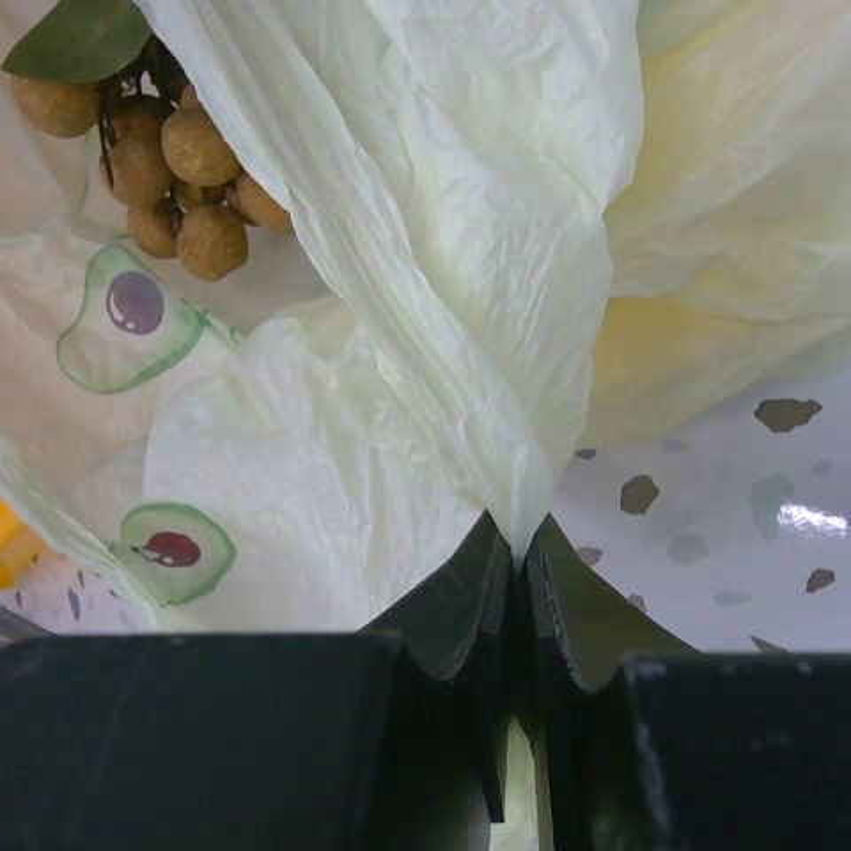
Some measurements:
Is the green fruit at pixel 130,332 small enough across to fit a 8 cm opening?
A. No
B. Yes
B.

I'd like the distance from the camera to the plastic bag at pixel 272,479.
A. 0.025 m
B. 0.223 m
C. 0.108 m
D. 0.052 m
B.

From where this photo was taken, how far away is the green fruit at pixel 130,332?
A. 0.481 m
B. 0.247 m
B.

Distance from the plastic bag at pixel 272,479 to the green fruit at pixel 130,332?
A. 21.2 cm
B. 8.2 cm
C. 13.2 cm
B.

